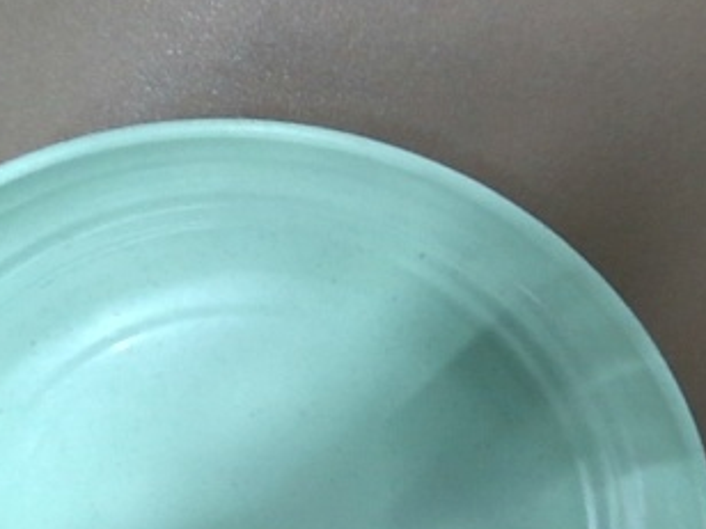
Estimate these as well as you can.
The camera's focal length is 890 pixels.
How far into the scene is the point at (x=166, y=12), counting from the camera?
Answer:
Looks like 181 mm.
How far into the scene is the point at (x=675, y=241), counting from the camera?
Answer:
Looks like 190 mm.
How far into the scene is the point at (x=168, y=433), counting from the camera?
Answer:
Looks like 187 mm.
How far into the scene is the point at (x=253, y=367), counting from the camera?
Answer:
Looks like 185 mm.
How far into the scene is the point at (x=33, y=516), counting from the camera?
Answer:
Looks like 188 mm.
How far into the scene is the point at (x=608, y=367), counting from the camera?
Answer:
Looks like 174 mm.
